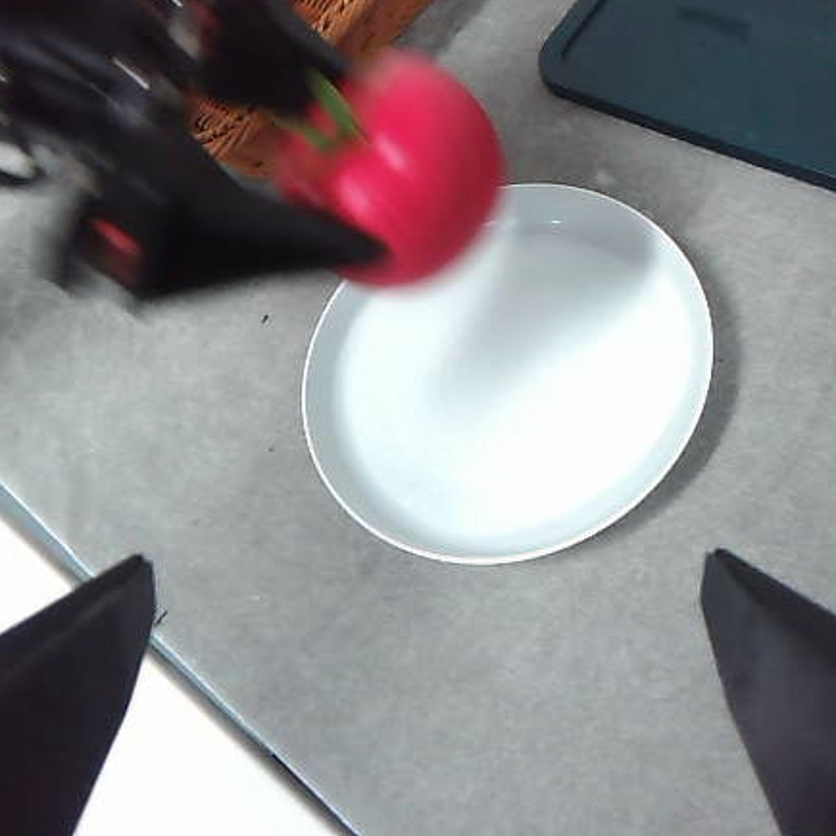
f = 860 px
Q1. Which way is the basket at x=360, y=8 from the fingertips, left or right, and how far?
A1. 1.4in to the left.

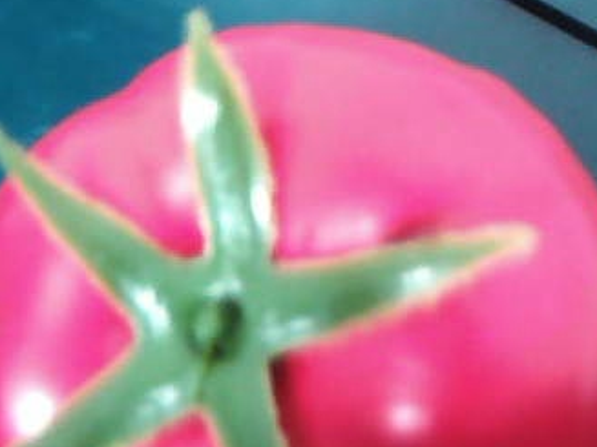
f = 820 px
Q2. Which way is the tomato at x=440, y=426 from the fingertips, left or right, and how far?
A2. 0.5in to the right.

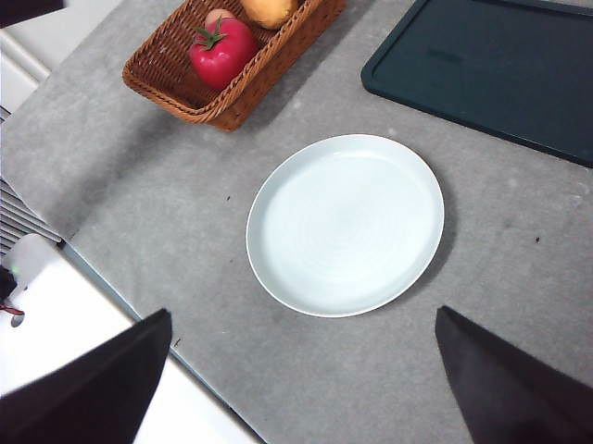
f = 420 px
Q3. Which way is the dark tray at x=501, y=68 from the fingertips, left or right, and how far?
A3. 7.6in to the right.

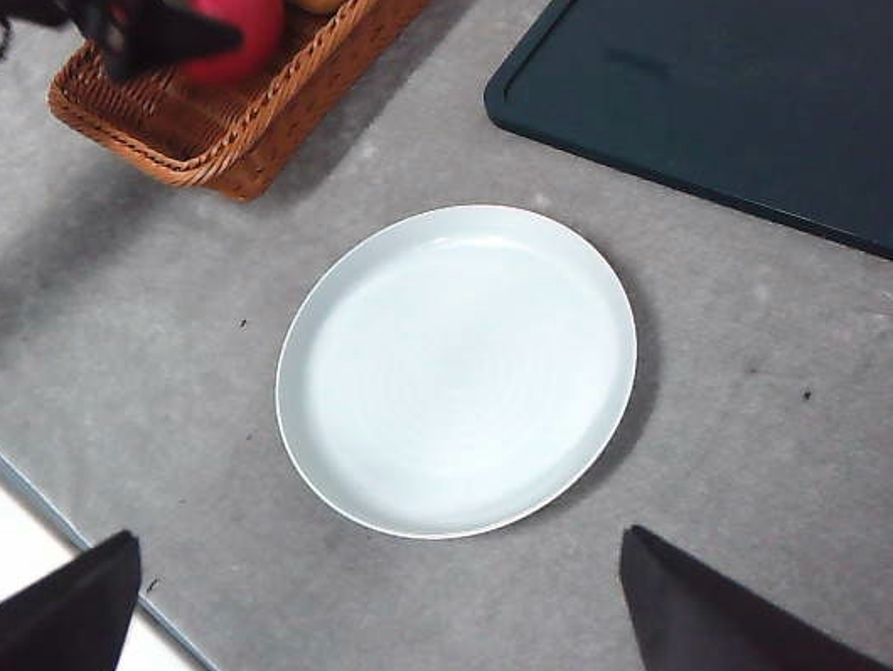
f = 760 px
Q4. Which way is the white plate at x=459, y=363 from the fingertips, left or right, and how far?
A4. 1.6in to the right.

